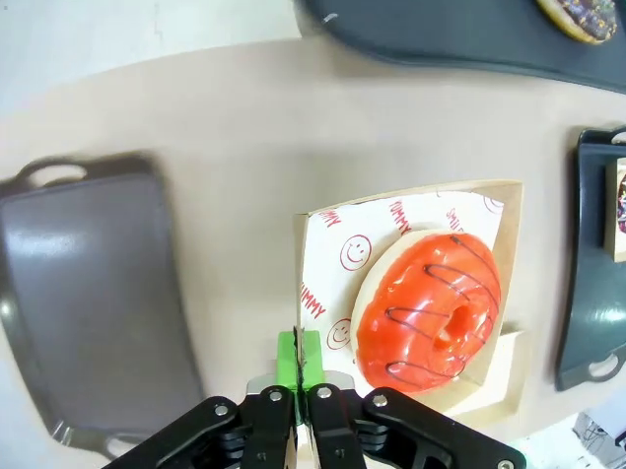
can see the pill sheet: NO
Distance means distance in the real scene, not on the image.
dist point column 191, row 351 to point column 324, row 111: 0.30 m
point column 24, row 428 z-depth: 0.38 m
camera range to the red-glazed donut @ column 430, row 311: 0.15 m
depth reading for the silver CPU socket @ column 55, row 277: not in this picture
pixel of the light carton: column 508, row 352
